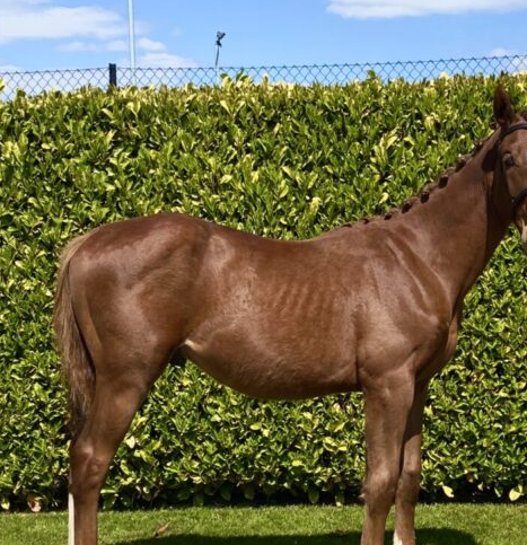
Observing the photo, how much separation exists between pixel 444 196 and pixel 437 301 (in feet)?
1.90

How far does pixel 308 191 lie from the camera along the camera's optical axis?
7.15 metres

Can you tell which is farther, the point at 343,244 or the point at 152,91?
the point at 152,91

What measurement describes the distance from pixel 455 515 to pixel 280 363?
2846 mm

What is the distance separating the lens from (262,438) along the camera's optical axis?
7.21 m

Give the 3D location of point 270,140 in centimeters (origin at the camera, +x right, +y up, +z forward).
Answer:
(5, 100, 717)

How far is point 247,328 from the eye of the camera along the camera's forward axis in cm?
483

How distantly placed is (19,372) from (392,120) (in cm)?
346

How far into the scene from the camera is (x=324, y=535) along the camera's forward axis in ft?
21.3

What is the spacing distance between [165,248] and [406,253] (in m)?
1.27

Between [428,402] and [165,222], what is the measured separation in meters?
3.17

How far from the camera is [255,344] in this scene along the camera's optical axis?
190 inches

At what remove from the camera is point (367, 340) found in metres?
4.77

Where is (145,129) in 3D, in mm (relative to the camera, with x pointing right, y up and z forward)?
(-900, 1086, 7228)

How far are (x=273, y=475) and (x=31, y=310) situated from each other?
90.0 inches

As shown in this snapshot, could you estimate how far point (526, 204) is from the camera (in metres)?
4.41

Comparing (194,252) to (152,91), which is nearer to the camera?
(194,252)

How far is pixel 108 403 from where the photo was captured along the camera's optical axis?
472 cm

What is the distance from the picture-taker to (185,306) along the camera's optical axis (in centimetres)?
480

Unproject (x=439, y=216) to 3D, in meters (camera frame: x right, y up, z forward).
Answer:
(0.94, 0.30, 4.99)

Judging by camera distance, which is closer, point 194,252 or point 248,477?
point 194,252
